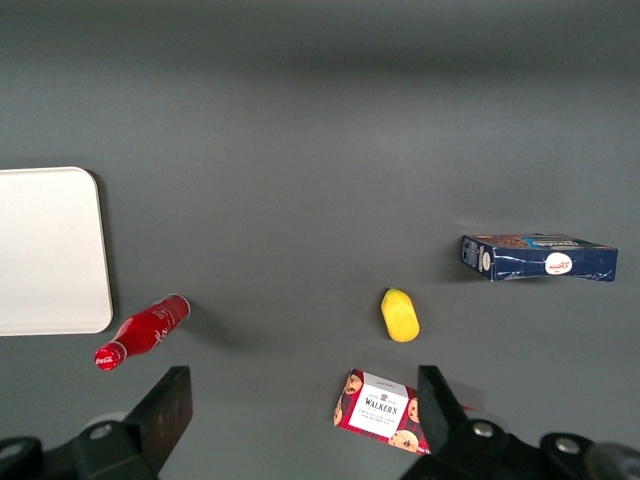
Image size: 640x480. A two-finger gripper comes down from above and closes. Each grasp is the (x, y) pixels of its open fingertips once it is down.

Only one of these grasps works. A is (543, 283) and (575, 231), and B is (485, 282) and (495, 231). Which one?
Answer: A

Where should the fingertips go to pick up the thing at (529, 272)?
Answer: [[543, 279], [546, 238]]

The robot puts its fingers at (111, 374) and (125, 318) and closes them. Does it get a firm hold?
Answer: Yes

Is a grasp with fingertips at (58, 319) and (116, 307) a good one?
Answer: No

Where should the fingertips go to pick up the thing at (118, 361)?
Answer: [[92, 355], [150, 342]]

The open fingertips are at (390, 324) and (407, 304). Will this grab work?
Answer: No

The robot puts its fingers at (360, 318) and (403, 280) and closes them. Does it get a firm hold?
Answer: No

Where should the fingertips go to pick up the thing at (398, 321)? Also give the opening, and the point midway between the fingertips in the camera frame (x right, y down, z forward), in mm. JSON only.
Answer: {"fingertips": [[377, 320], [419, 308]], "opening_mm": 64, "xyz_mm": [109, 109, 569]}

